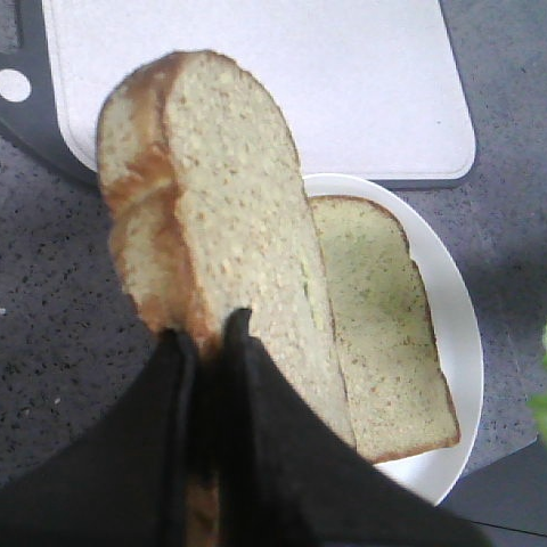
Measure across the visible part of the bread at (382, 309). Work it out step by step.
True size ≈ 13.9 cm
Edges: (362, 200), (411, 455)
Size in pixels = √((411 − 362)² + (455 − 200)²) = 260 px
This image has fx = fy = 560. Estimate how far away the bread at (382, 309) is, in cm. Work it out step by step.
Depth = focal length × true size ÷ size in pixels = 560 × 13.9 ÷ 260 = 29.9 cm
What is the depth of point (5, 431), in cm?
22.1
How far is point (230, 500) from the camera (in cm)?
9.7
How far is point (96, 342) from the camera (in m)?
0.247
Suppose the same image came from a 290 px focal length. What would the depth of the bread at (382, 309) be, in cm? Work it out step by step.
Depth = focal length × true size ÷ size in pixels = 290 × 13.9 ÷ 260 = 15.5 cm
